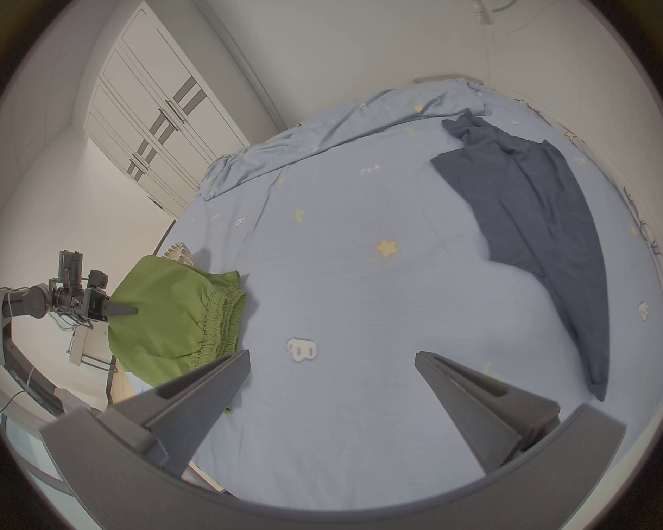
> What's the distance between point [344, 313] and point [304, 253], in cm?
14.6 cm.
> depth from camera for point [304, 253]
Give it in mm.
341 mm.
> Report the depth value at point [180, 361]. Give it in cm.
21.9 cm.
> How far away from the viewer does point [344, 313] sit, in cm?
25.0 cm.
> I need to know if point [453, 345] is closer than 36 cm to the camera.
Yes.
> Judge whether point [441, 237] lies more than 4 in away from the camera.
Yes.
